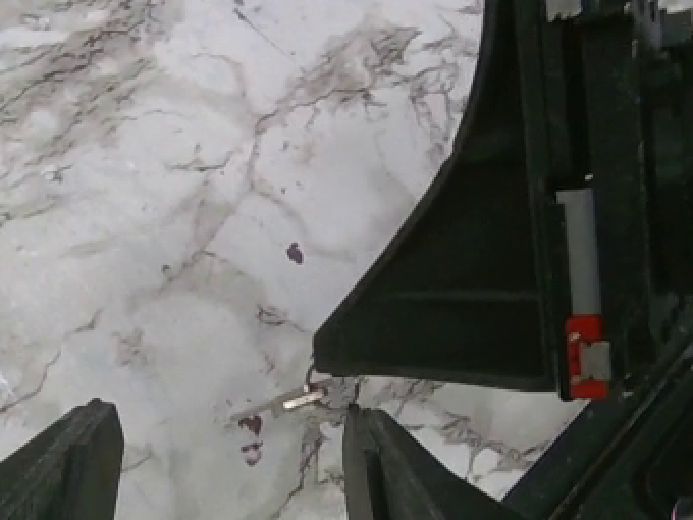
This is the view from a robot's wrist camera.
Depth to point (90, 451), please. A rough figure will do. 0.12 m.
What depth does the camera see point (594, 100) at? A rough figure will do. 0.18 m.
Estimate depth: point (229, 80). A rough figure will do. 0.36 m.
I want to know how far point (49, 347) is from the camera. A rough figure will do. 0.27 m.
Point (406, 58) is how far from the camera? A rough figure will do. 0.43 m.
